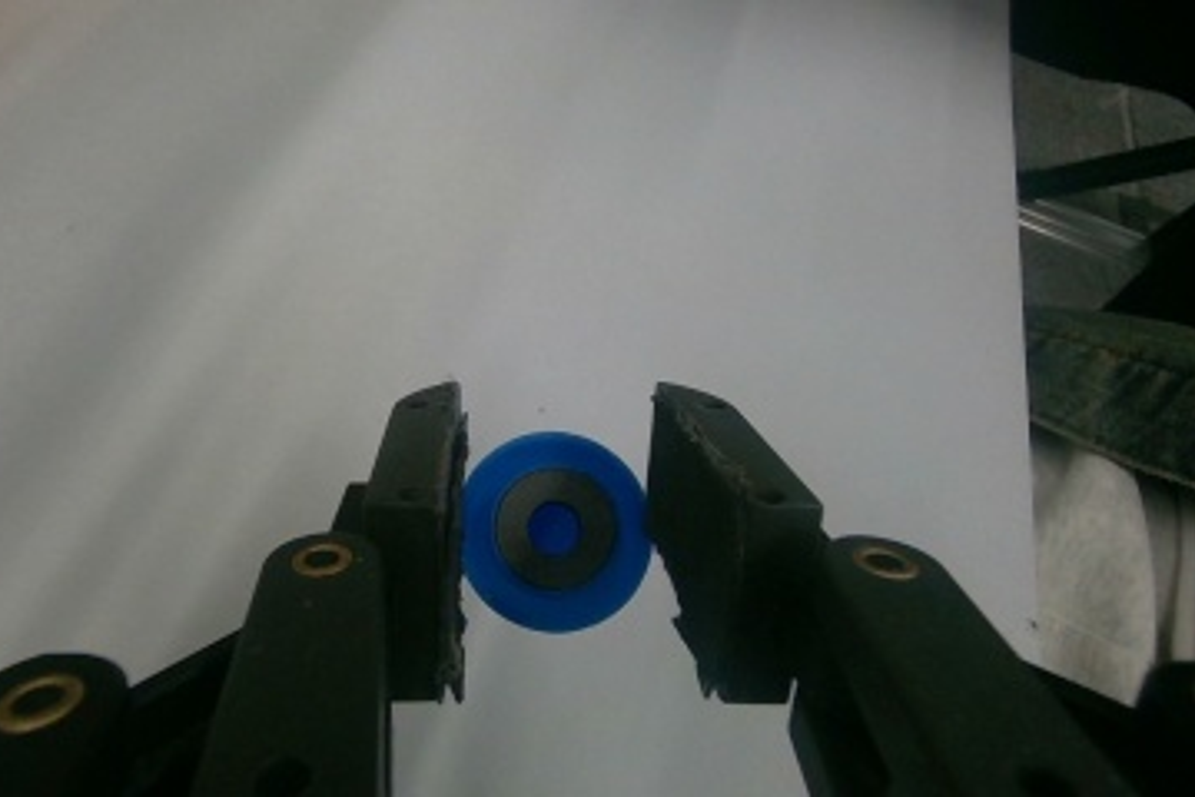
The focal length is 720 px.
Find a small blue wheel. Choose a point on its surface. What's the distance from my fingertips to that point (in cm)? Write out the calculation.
Where the fingertips would meet: pixel (556, 446), depth ≈ 11.4 cm
Small blue wheel: pixel (556, 503), depth ≈ 8.9 cm
Forward = object depth - fingertip depth = 8.9 - 11.4 = -2.5 cm
Right of the fingertips ≈ -0.2 cm
Down from the fingertips ≈ 0.5 cm
Total distance = sqrt(forward^2 + right^2 + down^2) = sqrt((-2.5)^2 + (-0.2)^2 + 0.5^2) = 2.6 cm
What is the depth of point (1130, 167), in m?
1.08
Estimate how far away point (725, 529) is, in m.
0.08
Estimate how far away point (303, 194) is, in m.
0.20
